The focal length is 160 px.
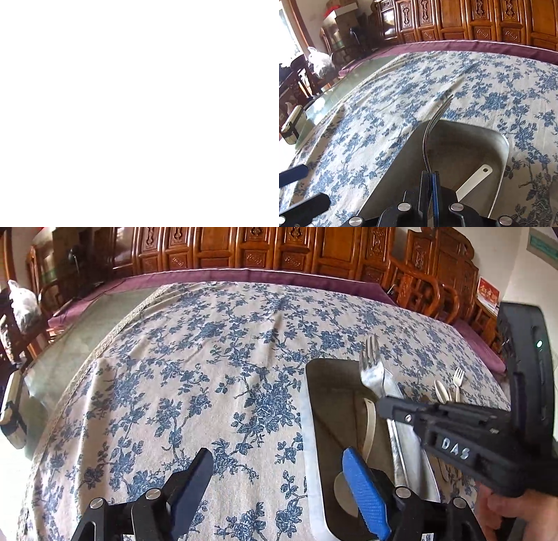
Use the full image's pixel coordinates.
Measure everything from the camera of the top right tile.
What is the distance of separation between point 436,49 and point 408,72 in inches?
24.35

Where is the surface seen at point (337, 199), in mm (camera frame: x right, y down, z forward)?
(-147, 143, 215)

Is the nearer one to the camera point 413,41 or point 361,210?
point 361,210

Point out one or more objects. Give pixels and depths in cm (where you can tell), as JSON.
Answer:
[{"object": "worktop", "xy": [519, 99], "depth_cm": 27.4}, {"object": "white spatula", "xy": [475, 178], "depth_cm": 17.3}, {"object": "metal fork", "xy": [425, 141]}, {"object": "metal tray", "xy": [502, 160]}]

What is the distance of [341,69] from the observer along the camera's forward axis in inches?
56.53

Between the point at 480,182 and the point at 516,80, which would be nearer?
the point at 480,182

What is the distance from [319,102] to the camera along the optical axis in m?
0.63

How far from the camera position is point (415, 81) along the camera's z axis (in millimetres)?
447

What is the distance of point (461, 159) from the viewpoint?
211 millimetres

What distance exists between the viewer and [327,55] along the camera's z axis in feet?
5.13

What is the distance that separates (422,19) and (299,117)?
4.093ft

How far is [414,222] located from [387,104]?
1.133 ft

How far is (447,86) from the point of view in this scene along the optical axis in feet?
1.24

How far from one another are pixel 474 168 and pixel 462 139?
4.4 centimetres

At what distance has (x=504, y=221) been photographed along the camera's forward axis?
55 mm

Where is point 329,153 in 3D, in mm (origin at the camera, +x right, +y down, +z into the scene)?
(-215, 87, 317)

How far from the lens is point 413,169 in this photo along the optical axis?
0.21 meters

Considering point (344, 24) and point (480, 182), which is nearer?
point (480, 182)
